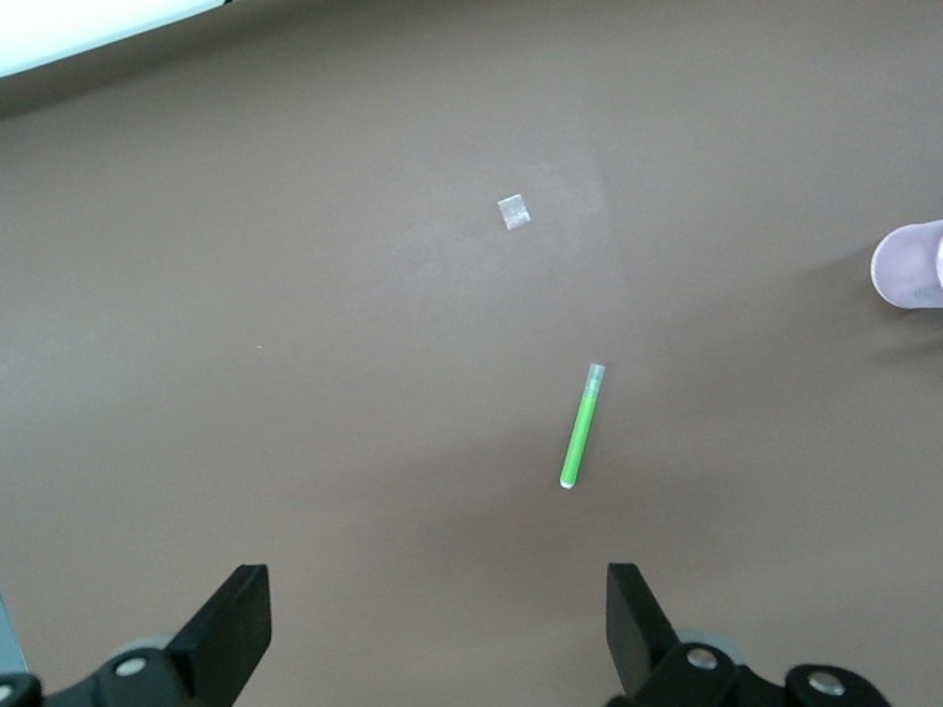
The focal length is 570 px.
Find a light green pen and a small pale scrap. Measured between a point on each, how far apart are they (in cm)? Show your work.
Light green pen: at (587, 405), depth ≈ 58.1 cm
Small pale scrap: at (512, 206), depth ≈ 57.6 cm
Difference in the image plane ≈ 21.5 cm
Depth difference = 58.1 - 57.6 = 0.5 cm
Total distance = sqrt(difference in the image plane^2 + depth difference^2) = sqrt(21.5^2 + 0.5^2) = 21.5 cm
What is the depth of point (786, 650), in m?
0.595
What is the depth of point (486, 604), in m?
0.614
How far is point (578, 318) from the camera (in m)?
0.581
